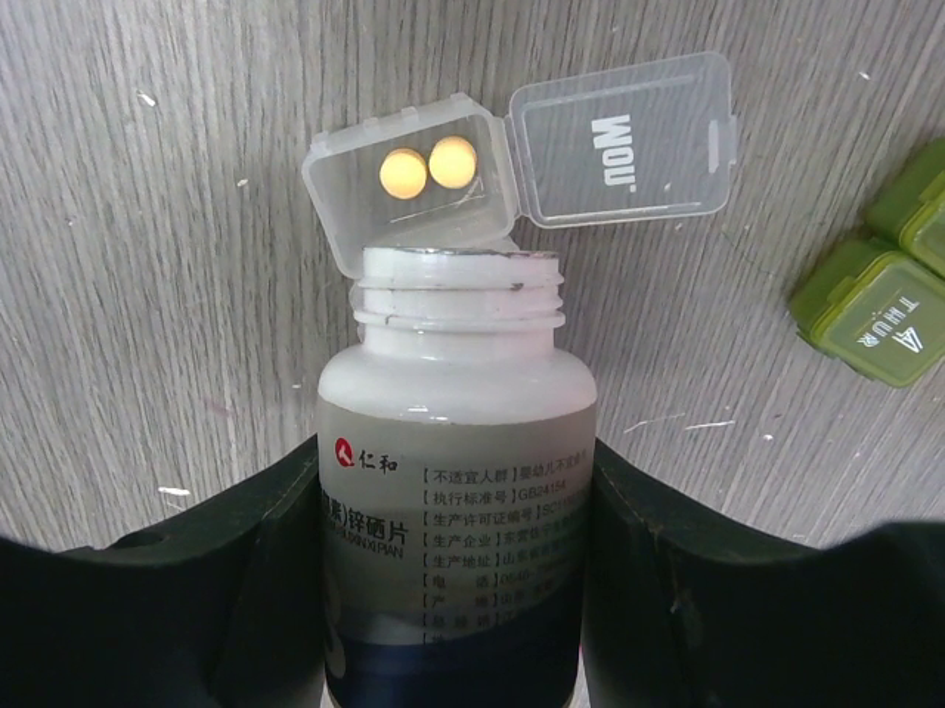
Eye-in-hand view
Query: The cap at 631,143 is on the left or the right of the end effector? Reply in plain English.
Result: From what I can see, right.
Query: How far must you still advance to be level with the dark green container at 871,309? Reply in plain English.
Result: Estimated 2.0 centimetres.
Query: Distance from the end of the fingers to the white bottle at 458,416, please. Reply in plain English.
Result: approx 6.4 centimetres
